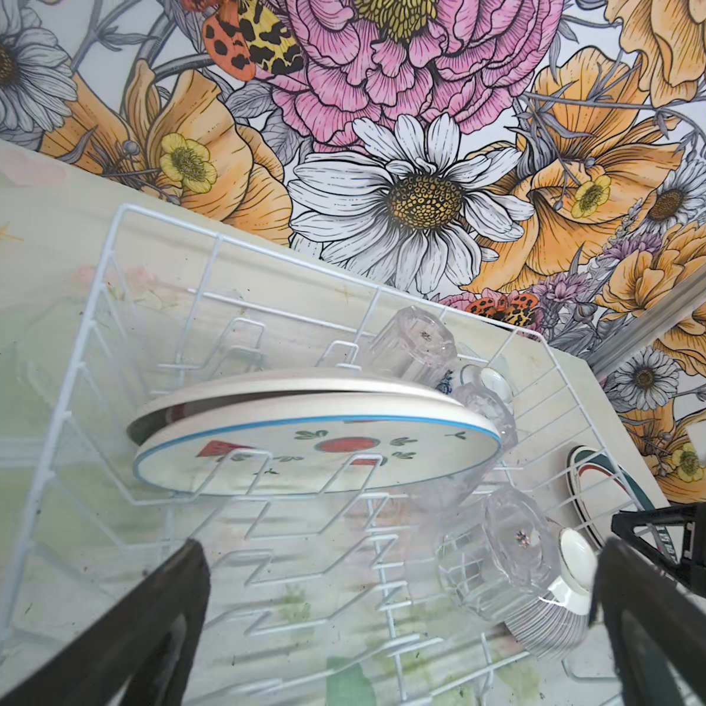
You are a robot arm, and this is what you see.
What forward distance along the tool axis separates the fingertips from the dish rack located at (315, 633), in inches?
3.9 inches
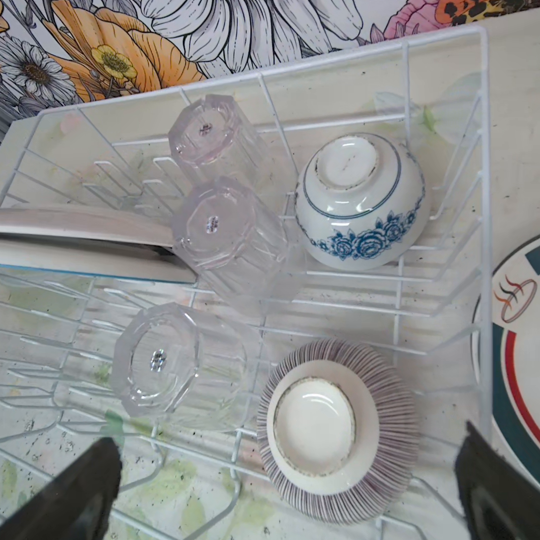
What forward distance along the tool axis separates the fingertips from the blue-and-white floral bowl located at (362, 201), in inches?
6.7 inches
